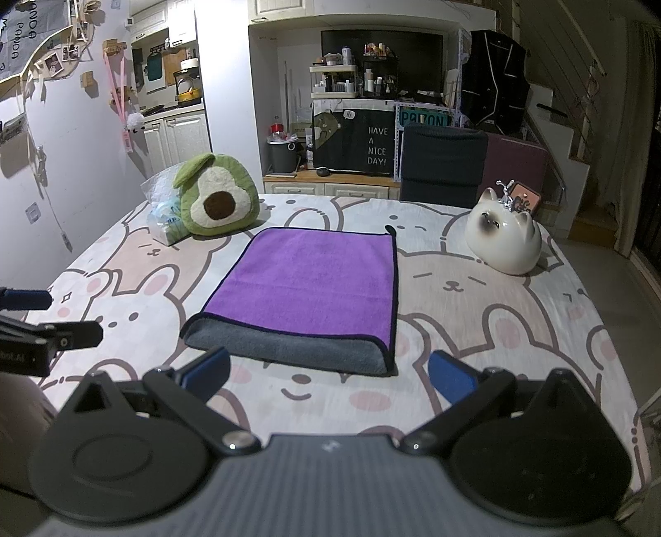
Pixel 235,46 has a depth from the camera of 5.4 feet.
The z-distance from the camera to pixel 222,41 is 5.4 feet.
Checking pixel 212,144 against pixel 224,284, the farther from the camera turns out to be pixel 212,144.
Of the pair pixel 456,86 and pixel 273,90, the one farther out is pixel 273,90.
